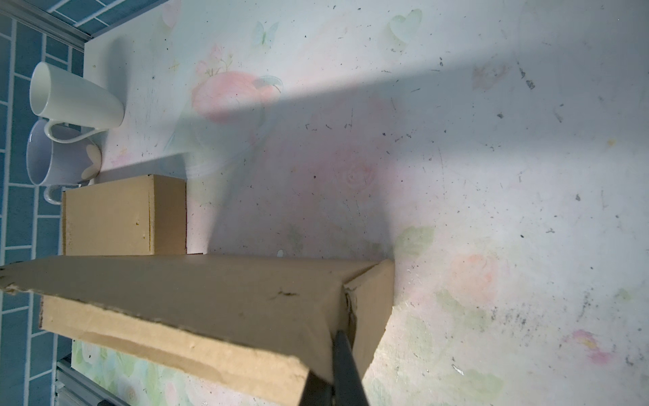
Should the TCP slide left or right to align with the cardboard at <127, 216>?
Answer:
Left
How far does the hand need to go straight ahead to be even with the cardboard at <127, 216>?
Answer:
About 26.0 centimetres
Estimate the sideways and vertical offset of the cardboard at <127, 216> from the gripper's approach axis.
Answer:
Left: 31.5 centimetres, then down: 7.9 centimetres
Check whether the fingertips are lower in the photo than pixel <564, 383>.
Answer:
No
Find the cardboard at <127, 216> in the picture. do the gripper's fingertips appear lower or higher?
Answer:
Lower
